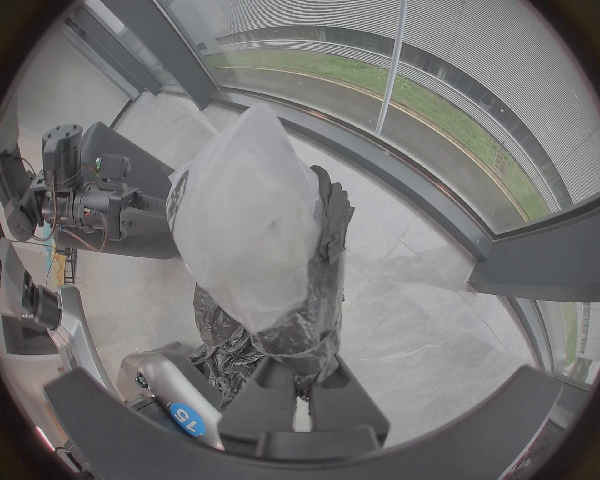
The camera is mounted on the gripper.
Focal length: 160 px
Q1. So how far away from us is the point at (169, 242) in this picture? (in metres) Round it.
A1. 0.42 metres or so.

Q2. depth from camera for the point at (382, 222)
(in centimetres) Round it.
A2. The point at (382, 222) sits about 43 centimetres away.

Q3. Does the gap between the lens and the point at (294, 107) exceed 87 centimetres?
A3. no

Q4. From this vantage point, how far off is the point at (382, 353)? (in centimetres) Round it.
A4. Maybe 37 centimetres.

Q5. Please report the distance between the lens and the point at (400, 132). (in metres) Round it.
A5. It's roughly 0.34 metres from the lens.

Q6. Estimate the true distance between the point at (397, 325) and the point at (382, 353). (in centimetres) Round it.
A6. They're about 9 centimetres apart.

